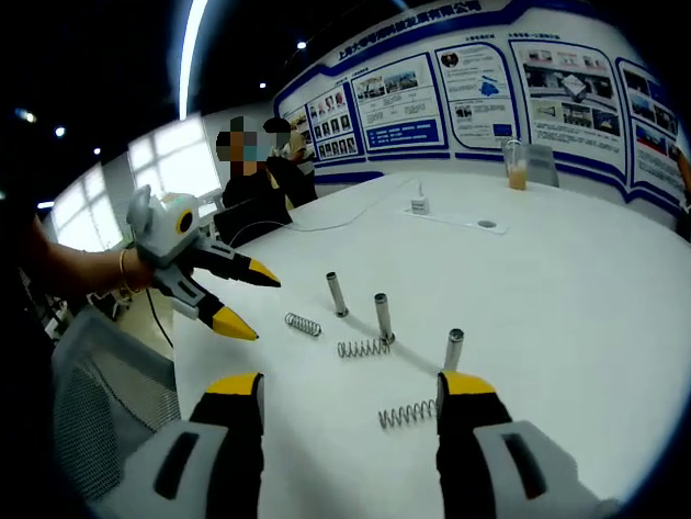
the point at (388, 396) or the point at (507, 267) nearer camera	The point at (388, 396).
the point at (546, 309) depth from viewpoint	19 centimetres.
the point at (310, 373) depth	21 centimetres.
the point at (278, 291) z distance from camera	37 centimetres.
